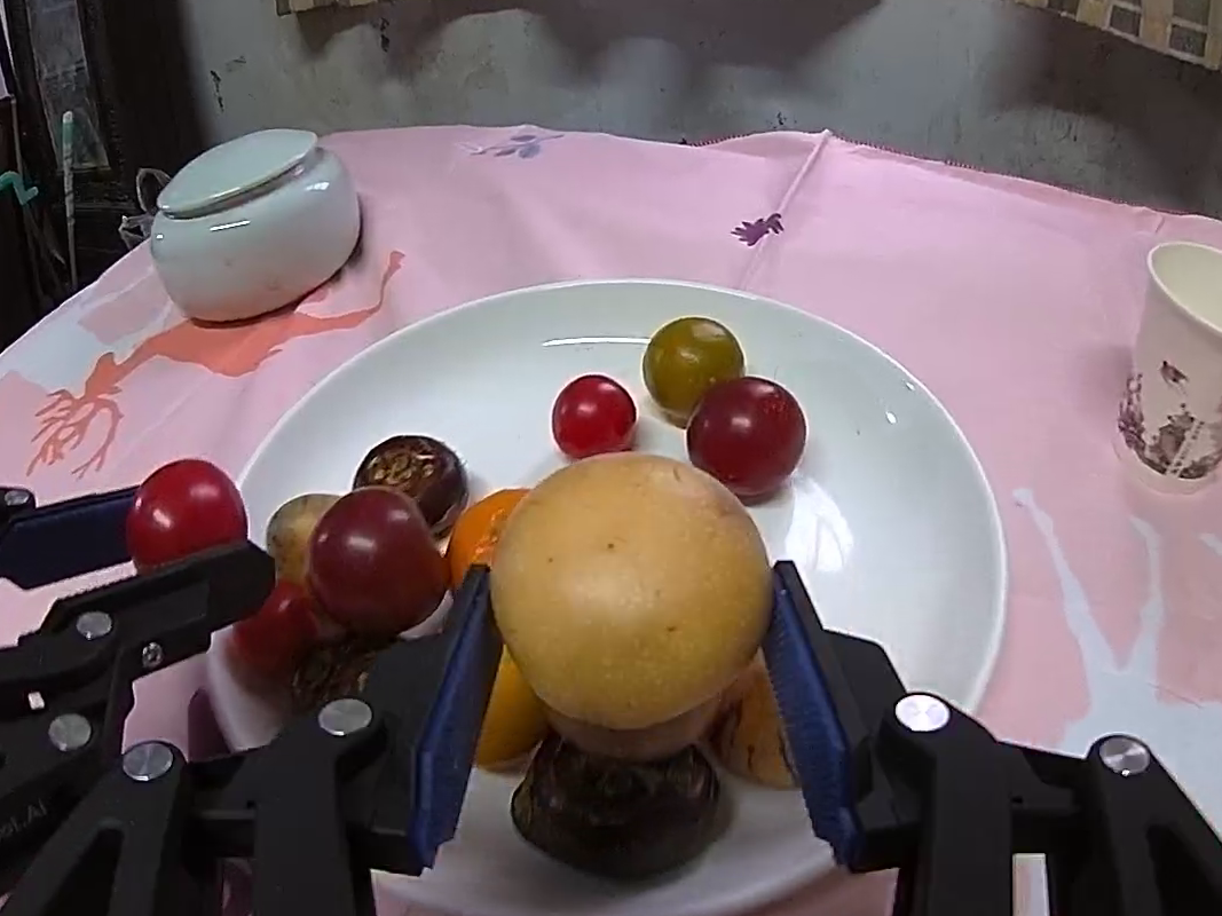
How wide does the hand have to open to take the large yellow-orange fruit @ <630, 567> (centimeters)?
approximately 4.3 cm
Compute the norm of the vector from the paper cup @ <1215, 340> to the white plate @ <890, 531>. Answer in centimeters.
approximately 13.5 cm
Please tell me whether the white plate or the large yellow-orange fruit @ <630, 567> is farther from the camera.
the white plate
